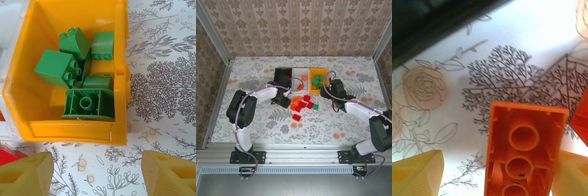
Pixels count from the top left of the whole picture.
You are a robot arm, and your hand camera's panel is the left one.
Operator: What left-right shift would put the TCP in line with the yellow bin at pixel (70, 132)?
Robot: left 27mm
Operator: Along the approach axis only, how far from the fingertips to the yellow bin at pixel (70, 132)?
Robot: around 68mm
